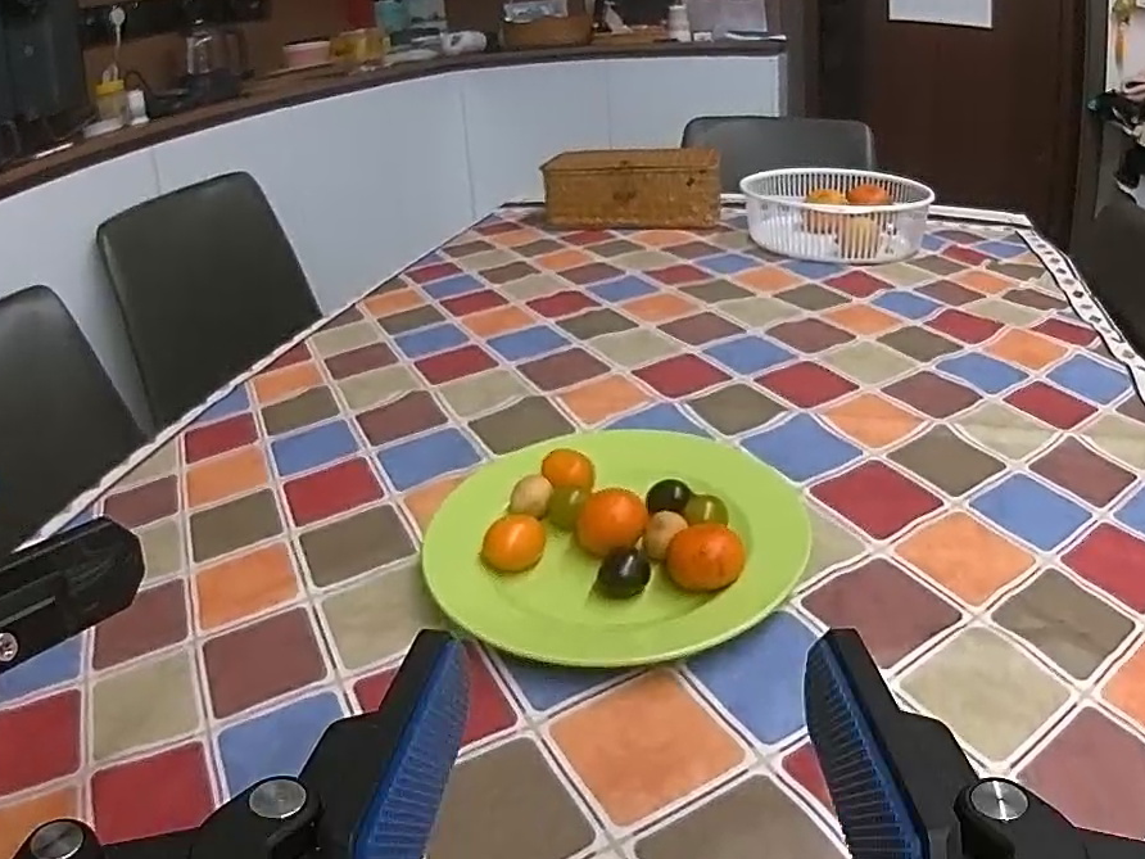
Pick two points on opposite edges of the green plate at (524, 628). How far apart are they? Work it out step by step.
Actual span ≈ 22.0 cm
Edge pixels: (419, 550), (810, 550)
Apparent span = 810 - 419 = 391 px
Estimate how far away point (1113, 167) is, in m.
1.955
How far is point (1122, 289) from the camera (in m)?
0.761
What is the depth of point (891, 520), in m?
0.472
